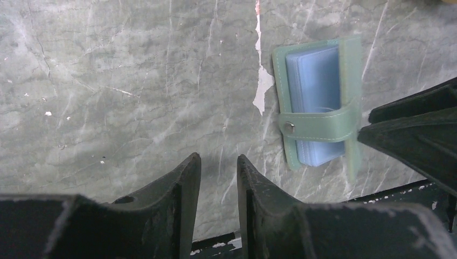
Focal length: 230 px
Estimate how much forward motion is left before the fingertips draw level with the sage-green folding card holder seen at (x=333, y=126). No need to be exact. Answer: About 2 cm.
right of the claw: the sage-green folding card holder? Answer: Yes.
